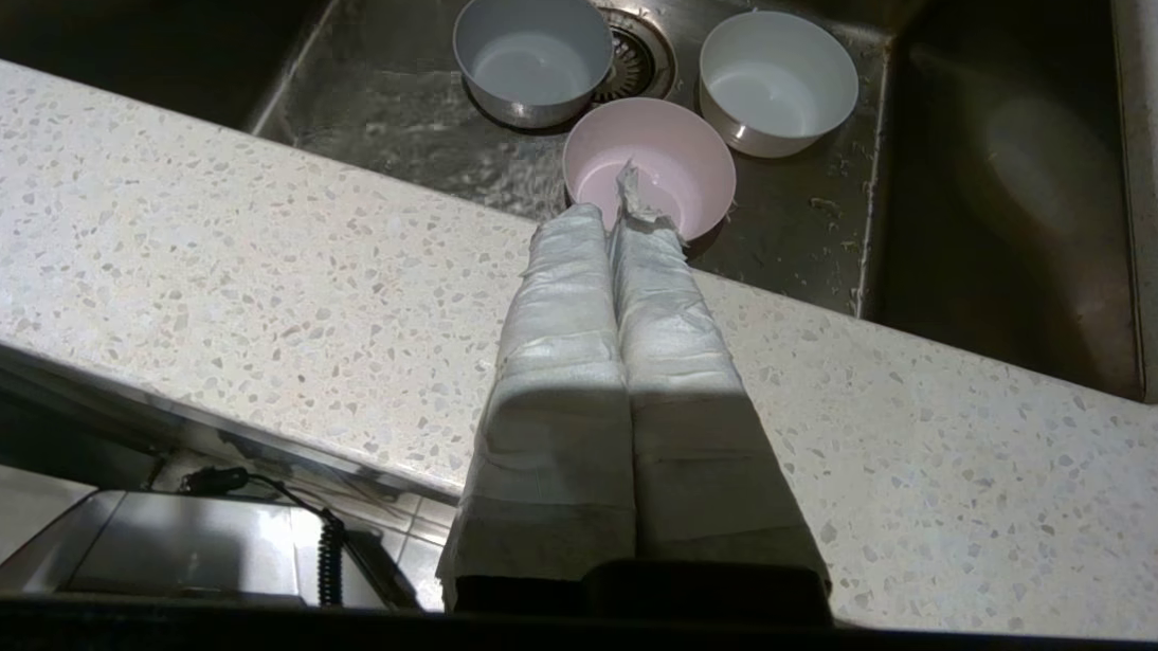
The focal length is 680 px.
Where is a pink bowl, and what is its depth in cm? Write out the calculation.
Position in the image: (641, 130)
Opposite edges: (563, 154), (735, 179)
Size in the image = sqrt((735 - 563)**2 + (179 - 154)**2) = 174 px
Physical size ~ 12.9 cm
Distance = focal length * physical size / size in the image = 680 * 12.9 / 174 = 50.4 cm
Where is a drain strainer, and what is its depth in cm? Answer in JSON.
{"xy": [641, 75], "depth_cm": 56.7}
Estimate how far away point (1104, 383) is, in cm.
26.9
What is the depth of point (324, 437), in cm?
20.9
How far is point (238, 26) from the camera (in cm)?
48.5
